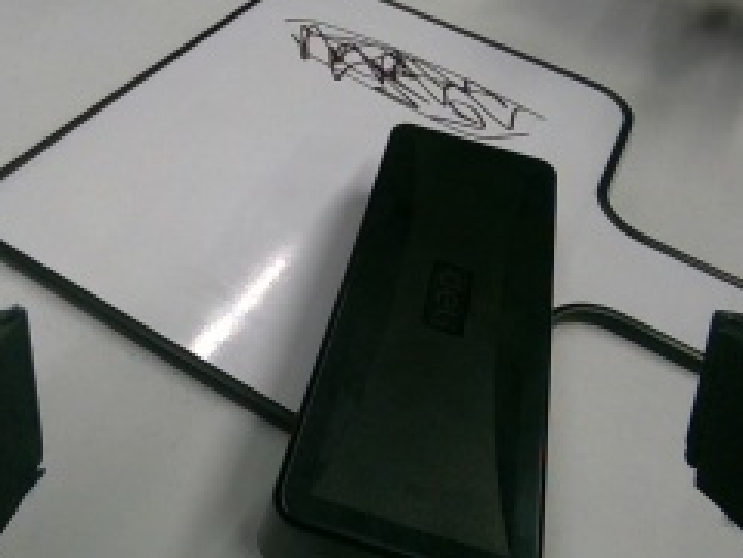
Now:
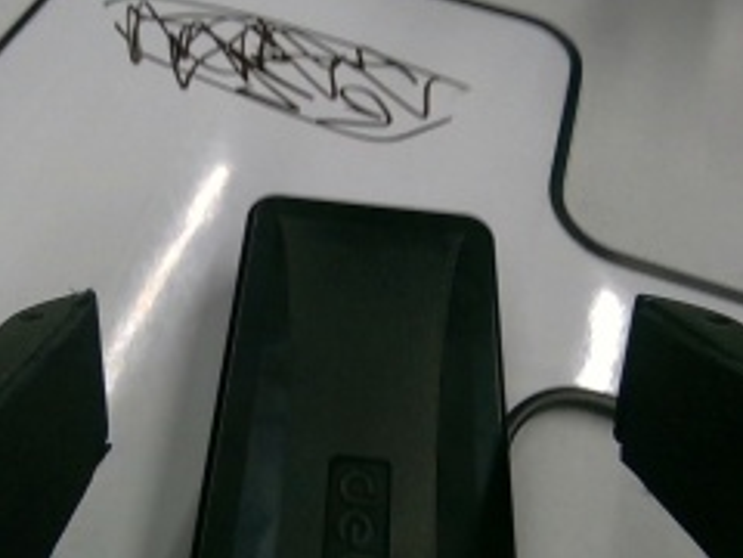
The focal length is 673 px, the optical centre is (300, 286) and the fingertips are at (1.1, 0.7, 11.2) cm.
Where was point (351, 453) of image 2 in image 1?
[448, 261]
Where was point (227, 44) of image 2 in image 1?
[371, 60]
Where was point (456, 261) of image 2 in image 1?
[529, 183]
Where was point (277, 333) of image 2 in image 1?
[405, 191]
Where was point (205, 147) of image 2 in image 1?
[347, 117]
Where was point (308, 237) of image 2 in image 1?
[430, 148]
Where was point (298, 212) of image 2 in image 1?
[425, 135]
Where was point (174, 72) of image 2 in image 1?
[331, 69]
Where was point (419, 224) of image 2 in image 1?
[507, 158]
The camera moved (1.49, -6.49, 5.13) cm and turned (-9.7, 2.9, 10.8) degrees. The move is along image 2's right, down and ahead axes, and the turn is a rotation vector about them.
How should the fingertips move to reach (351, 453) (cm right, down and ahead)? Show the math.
Match in image 1: (448, 261)
Lens distortion: small
Without the rotation = (448, 261) rotated by (9.7, -2.9, -10.8) degrees = (398, 122)
Shift in y = 122 − 453 = -331 px
Pixels from centre = 122 − 286 = -164 px
Depth = (focal length × move down − pixels from centre × move ahead) / shift = (673 × (-6.49) − (-164) × 5.13) / (-331) = (-4367.77 − (-841.32)) / (-331) = -3526.45 / (-331) = 10.7 cm
Right of the camera = (x − centre x) × depth / focal length = (351 − 300) × 10.7 / 673 = 0.8 cm
Down from the camera = (y − centre y) × depth / focal length = (453 − 286) × 10.7 / 673 = 2.7 cm
From the fingertips = (right, down, depth) − fingertips = (0.8, 2.7, 10.7) − (1.1, 0.7, 11.2) = (-0.3, 2.0, -0.5) cm
Is that point where the fingertips would close? maybe
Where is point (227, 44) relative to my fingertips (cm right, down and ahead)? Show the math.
Match in image 1: (371, 60)
Lens distortion: small
Without the rotation = (371, 60) rotated by (9.7, -2.9, -10.8) degrees = (283, -81)
Shift in y = -81 − 44 = -125 px
Pixels from centre = -81 − 286 = -367 px
Depth = (focal length × move down − pixels from centre × move ahead) / shift = (673 × (-6.49) − (-367) × 5.13) / (-125) = (-4367.77 − (-1882.71)) / (-125) = -2485.06 / (-125) = 19.9 cm
Right of the camera = (x − centre x) × depth / focal length = (227 − 300) × 19.9 / 673 = -2.2 cm
Down from the camera = (y − centre y) × depth / focal length = (44 − 286) × 19.9 / 673 = -7.2 cm
From the fingertips = (right, down, depth) − fingertips = (-2.2, -7.2, 19.9) − (1.1, 0.7, 11.2) = (-3.3, -7.9, 8.7) cm
Is that point where the fingertips would close? no
